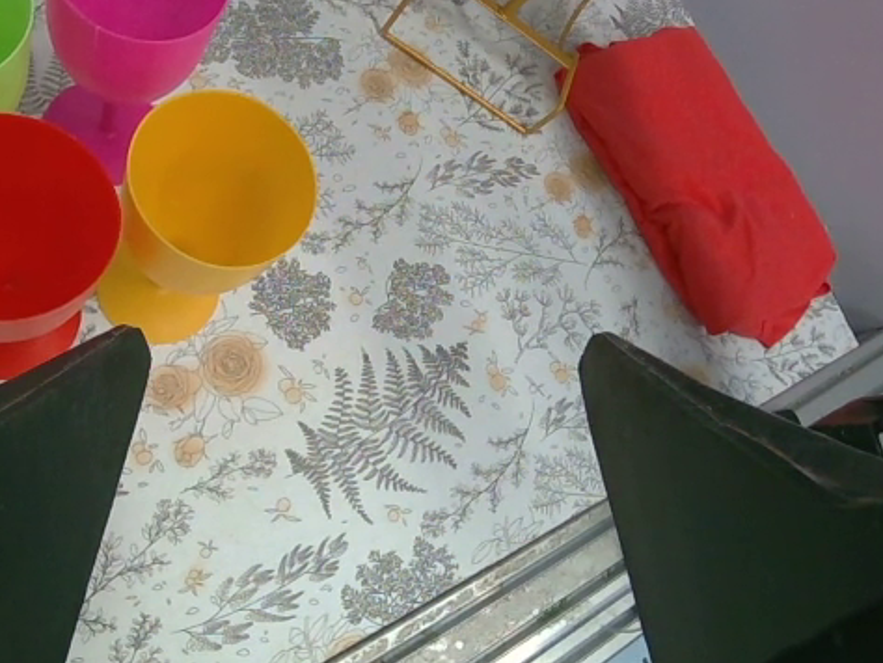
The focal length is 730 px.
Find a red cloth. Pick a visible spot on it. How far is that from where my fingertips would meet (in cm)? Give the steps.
Where the fingertips would meet: pixel (354, 346), depth ≈ 14.9 cm
Red cloth: pixel (738, 241), depth ≈ 63.4 cm
Forward = object depth - fingertip depth = 63.4 - 14.9 = 48.5 cm
Right of the fingertips ≈ 32.6 cm
Down from the fingertips ≈ -3.1 cm
Total distance = sqrt(forward^2 + right^2 + down^2) = sqrt(48.5^2 + 32.6^2 + (-3.1)^2) = 58.5 cm
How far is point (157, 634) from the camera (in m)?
0.387
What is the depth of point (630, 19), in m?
0.735
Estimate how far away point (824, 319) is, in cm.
70.5
